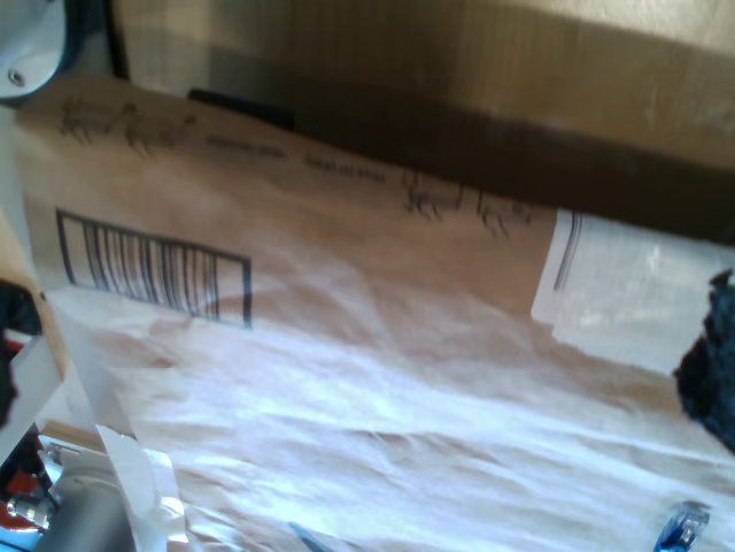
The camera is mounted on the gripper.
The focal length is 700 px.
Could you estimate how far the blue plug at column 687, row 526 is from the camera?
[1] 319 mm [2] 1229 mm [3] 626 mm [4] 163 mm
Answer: 1
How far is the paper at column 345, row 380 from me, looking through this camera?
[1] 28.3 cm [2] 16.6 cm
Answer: 1
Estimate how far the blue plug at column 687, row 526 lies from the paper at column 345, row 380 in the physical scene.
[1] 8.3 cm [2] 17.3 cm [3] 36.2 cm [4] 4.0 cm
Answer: 2
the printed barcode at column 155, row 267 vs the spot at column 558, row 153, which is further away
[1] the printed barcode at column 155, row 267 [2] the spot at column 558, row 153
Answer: 2
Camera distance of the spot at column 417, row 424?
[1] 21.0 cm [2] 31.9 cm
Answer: 2
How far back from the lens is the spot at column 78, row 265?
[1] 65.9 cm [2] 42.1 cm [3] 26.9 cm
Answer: 3
